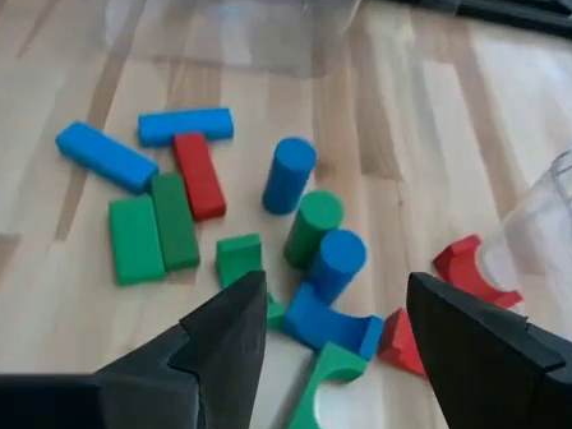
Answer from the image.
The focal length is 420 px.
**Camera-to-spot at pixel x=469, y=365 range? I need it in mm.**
73 millimetres

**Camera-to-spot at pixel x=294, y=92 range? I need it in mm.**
409 millimetres

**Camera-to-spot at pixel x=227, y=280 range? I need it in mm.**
287 millimetres

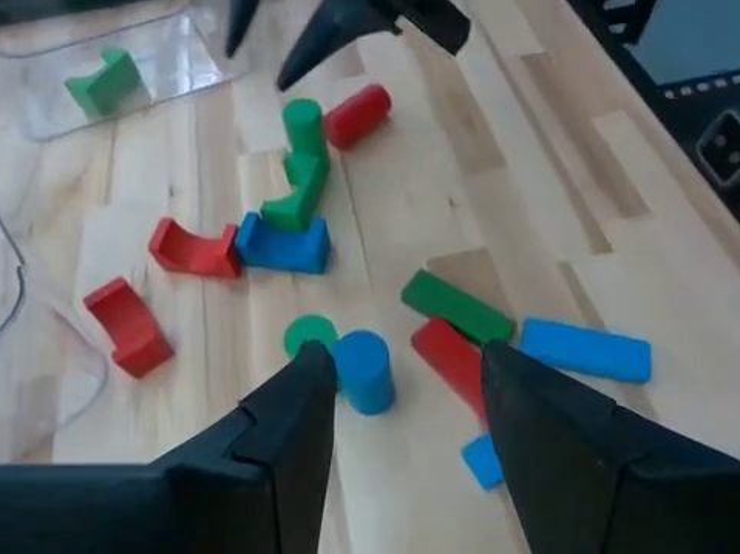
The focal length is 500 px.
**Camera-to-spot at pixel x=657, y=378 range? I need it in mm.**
310 millimetres

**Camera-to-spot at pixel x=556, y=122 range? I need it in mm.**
436 millimetres

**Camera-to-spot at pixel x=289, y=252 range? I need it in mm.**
364 millimetres

